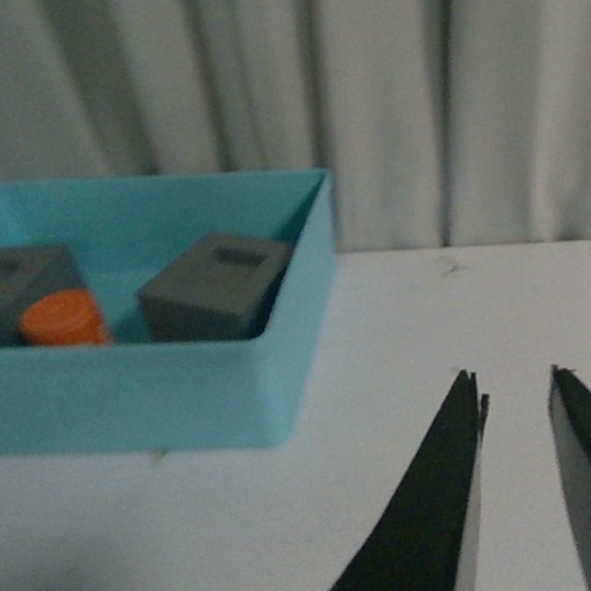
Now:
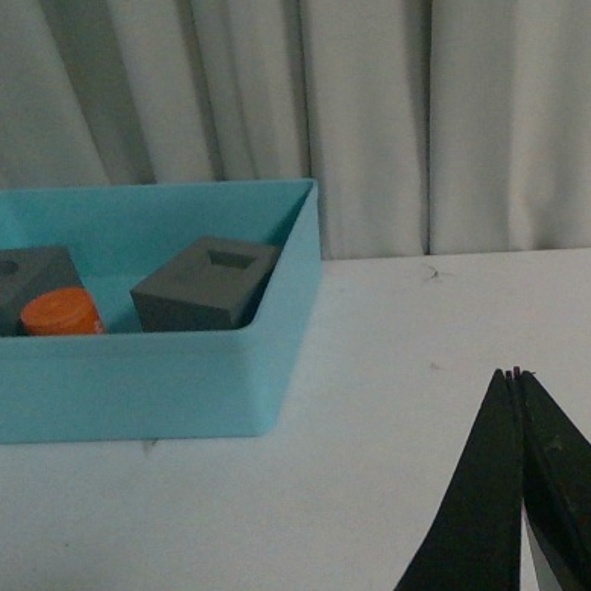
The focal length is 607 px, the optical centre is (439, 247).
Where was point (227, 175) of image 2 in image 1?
[236, 164]
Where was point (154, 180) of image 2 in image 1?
[159, 169]
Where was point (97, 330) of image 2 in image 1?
[101, 336]
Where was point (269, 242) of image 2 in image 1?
[281, 237]
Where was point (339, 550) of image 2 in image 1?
hidden
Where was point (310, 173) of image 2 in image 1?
[322, 163]
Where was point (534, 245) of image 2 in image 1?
[557, 236]
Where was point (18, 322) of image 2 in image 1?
[17, 330]
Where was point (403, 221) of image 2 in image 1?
[420, 213]
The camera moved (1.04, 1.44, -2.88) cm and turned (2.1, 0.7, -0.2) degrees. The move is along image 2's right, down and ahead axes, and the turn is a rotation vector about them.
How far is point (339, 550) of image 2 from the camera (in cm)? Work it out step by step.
Match in image 1: hidden, so can't triangulate
Depth by eye ≈ 35.9 cm
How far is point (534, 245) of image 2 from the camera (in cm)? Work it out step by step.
Match in image 1: (557, 236)
Lens distortion: small
Without the rotation = (557, 236) rotated by (-2.1, -0.7, 0.2) degrees = (549, 259)
Shift in x = 549 - 534 = 15 px
Pixels from centre = 549 - 439 = 110 px
Depth = (focal length · move right - pixels from centre · move ahead) / shift = (607 · 1.04 - 110 · (-2.88)) / 15 = (631.28 - (-316.8)) / 15 = 948.08 / 15 = 63.2 cm
